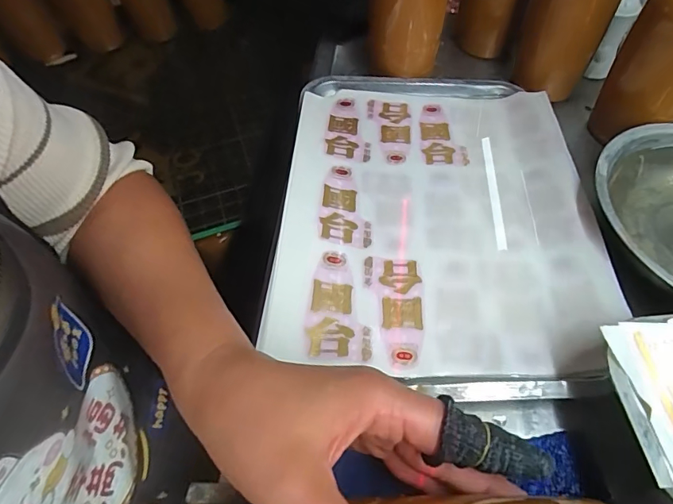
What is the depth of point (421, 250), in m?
0.396
